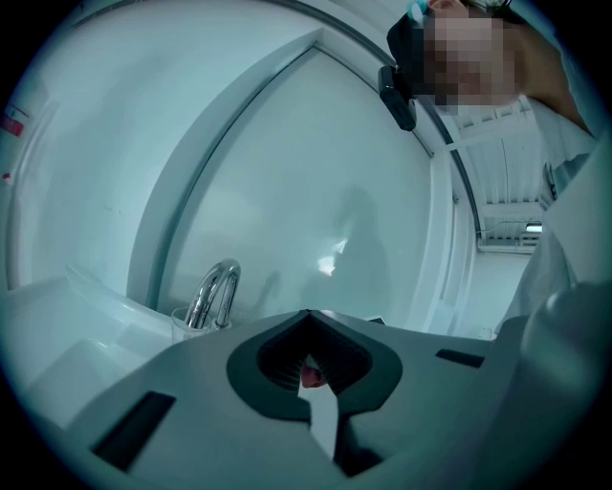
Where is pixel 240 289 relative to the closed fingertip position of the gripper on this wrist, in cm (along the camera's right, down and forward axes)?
(-23.6, 10.8, 35.6)

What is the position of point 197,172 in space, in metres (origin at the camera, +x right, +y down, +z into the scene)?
(-0.368, -0.240, 0.393)

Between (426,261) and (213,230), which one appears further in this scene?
(426,261)

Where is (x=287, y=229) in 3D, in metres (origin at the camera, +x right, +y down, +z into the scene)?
(-0.069, -0.053, 0.533)

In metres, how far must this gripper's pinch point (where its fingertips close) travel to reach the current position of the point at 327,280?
0.52

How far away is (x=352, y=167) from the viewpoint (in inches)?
26.08

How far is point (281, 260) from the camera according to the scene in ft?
1.72

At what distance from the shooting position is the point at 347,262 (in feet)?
2.14

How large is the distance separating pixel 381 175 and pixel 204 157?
2.910 feet

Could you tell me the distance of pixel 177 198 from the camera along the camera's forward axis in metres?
0.35

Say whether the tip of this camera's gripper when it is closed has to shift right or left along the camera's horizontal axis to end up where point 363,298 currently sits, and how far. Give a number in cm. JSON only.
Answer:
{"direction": "right", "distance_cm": 30.0}

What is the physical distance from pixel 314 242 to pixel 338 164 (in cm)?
39.9

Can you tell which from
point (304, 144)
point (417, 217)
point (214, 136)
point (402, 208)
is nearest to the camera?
point (214, 136)

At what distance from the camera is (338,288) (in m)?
0.63

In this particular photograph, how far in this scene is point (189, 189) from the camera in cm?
38.7

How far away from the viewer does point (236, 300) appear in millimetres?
459

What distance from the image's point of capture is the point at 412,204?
0.92 m

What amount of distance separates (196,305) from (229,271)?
0.06 m

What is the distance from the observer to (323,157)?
595 millimetres

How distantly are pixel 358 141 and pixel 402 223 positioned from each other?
0.59 meters

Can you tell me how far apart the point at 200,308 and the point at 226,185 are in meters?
0.44

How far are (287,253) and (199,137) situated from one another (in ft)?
1.60

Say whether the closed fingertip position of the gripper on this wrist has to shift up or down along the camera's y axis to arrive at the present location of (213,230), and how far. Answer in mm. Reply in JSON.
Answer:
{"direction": "up", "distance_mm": 97}

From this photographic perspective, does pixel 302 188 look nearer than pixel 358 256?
Yes

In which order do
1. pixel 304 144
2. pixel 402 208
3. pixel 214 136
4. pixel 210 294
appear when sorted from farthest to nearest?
pixel 402 208
pixel 304 144
pixel 214 136
pixel 210 294

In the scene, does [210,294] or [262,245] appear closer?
[210,294]

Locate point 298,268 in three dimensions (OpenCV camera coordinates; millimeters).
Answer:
(-27, 98, 554)
